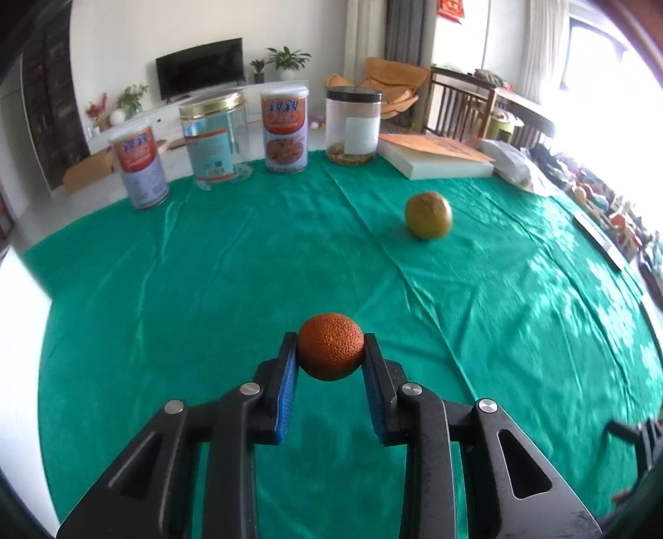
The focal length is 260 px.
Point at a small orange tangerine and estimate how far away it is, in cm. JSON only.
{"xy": [329, 345], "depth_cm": 10.0}
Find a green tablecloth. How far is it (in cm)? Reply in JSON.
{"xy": [207, 282], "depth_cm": 21.0}
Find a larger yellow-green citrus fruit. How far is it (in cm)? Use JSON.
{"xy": [427, 215], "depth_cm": 23.2}
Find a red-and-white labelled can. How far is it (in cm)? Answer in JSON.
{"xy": [139, 166], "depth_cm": 24.1}
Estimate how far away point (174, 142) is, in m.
1.860
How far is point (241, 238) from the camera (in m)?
0.249
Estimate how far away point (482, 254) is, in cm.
24.6
